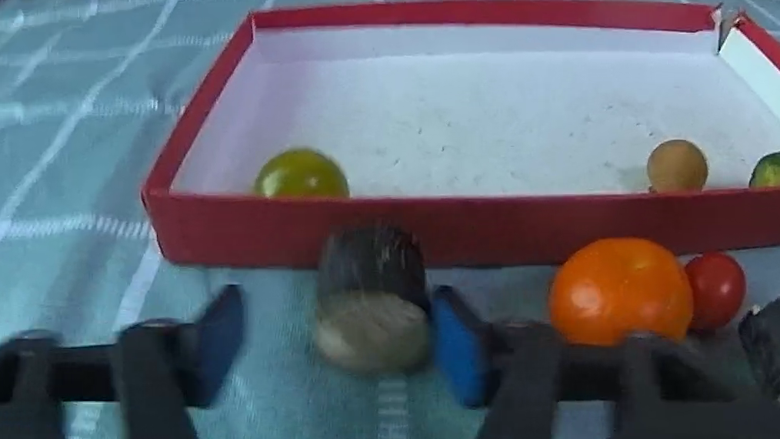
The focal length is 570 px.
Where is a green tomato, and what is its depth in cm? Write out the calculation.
Position in the image: (296, 172)
Opposite edges: (258, 173), (342, 172)
Span in pixels = sqrt((342 - 258)**2 + (173 - 172)**2) = 84 px
Physical span ~ 2.9 cm
Distance from the camera = focal length * physical span / span in pixels = 570 * 2.9 / 84 = 19.7 cm
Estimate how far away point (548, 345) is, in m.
0.091
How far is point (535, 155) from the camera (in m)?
0.242
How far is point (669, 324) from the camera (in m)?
0.135
